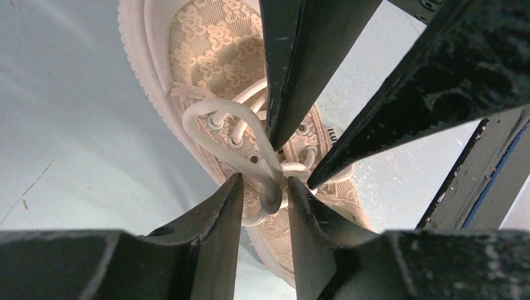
Which way, left or right in the image, would the shoe located at (192,40) be shoved if the thin dark scratch located at (52,162) were pushed straight into it?
Right

Is the thin dark scratch located at (52,162) in the direction the gripper goes when it moves left in the camera image?
Yes

